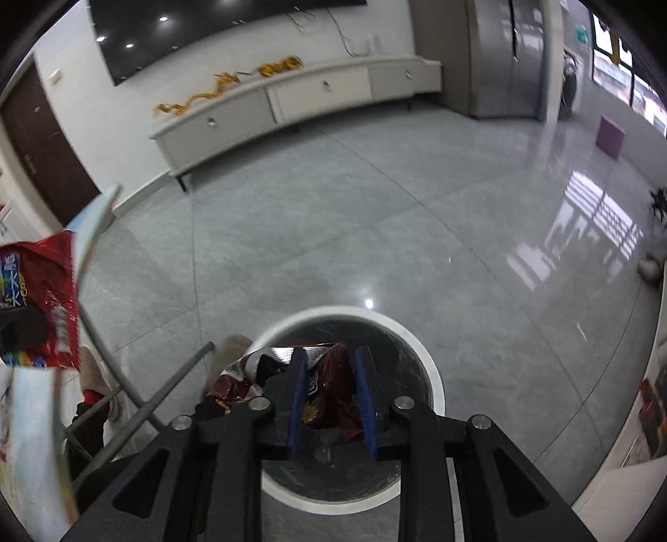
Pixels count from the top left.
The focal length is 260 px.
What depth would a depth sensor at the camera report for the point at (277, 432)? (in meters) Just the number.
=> 0.068
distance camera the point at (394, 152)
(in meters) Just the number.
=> 1.055
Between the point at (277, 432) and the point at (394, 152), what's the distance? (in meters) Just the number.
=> 1.246
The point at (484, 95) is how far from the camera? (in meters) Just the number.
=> 1.076
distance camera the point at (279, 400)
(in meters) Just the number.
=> 0.082
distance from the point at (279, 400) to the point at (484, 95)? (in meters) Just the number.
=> 1.948
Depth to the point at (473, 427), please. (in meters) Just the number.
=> 0.063
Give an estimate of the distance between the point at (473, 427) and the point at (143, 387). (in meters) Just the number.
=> 0.859
